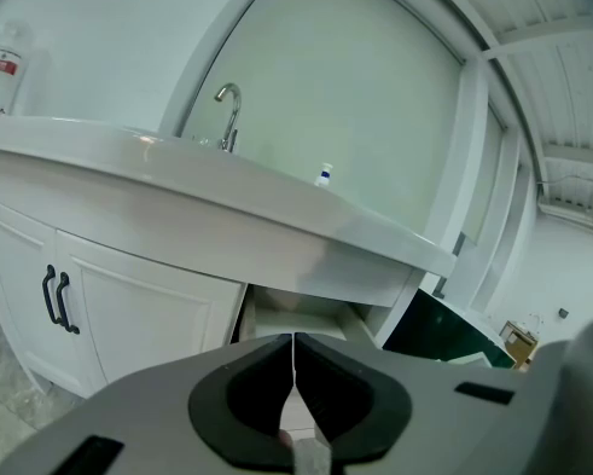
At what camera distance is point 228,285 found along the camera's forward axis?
229 millimetres

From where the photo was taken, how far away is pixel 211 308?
232 millimetres

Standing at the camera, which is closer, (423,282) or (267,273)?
(267,273)

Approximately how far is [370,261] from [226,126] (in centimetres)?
79.1

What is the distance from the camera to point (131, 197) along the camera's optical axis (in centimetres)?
16.5

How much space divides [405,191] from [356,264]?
3.362 ft

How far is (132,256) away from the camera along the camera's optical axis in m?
0.183

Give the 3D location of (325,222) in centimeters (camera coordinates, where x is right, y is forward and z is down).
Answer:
(3.2, 20.0, -1.6)

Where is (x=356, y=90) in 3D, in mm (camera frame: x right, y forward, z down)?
(319, 802, -783)

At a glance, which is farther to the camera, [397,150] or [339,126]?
[397,150]

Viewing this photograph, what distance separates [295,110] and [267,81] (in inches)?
7.40

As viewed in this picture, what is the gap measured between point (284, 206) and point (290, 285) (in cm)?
12.1

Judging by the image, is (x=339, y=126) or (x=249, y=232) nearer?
(x=249, y=232)

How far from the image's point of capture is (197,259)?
0.209 metres

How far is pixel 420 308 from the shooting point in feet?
1.396

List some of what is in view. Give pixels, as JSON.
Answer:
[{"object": "drawer", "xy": [291, 311]}]

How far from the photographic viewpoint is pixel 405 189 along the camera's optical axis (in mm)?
1034

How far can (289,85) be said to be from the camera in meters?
0.718
